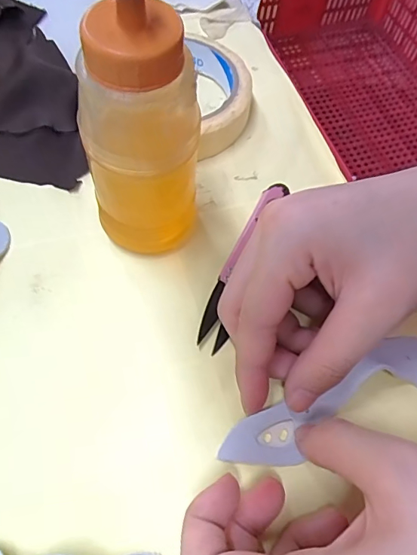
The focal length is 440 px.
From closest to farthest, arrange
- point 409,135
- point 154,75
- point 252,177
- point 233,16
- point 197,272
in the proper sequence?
1. point 154,75
2. point 197,272
3. point 252,177
4. point 233,16
5. point 409,135

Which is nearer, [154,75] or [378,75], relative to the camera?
[154,75]

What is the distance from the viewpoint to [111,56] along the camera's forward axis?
140mm

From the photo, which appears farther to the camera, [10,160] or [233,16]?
[233,16]

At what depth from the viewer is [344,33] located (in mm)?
986

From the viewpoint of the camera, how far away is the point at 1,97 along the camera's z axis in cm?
26.7

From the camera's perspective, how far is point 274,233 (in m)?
0.173

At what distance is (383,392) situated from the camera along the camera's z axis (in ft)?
0.681

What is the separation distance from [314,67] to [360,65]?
100mm

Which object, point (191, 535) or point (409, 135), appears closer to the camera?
point (191, 535)

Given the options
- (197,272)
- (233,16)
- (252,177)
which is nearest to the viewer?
(197,272)

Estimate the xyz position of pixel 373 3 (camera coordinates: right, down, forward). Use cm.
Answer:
(35.7, -59.6, 96.3)

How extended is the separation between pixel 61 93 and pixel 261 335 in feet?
0.665

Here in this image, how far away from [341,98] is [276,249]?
831 millimetres

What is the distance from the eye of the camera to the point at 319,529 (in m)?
0.168

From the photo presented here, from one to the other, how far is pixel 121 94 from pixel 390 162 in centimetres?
76.2

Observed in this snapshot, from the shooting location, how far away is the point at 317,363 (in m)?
0.180

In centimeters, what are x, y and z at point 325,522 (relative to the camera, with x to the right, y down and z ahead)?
(4.3, 9.1, 16.9)

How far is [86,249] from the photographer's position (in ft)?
0.762

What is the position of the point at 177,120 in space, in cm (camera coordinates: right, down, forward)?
(-1.2, -5.9, 16.5)

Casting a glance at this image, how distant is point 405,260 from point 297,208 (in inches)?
1.74

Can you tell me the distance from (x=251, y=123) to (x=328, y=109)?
0.665 m

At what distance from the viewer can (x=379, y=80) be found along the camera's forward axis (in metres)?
0.916
